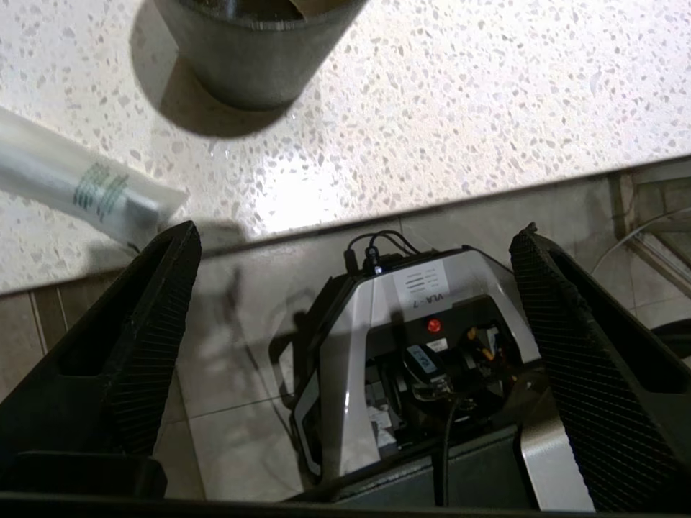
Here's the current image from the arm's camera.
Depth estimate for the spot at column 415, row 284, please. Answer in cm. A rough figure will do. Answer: Somewhere near 93 centimetres.
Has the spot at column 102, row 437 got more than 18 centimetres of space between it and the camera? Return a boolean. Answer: false
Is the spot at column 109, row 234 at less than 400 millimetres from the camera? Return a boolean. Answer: true
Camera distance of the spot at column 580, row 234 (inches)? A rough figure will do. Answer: Maybe 53 inches.
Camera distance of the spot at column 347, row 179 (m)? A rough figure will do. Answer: Roughly 0.23 metres.
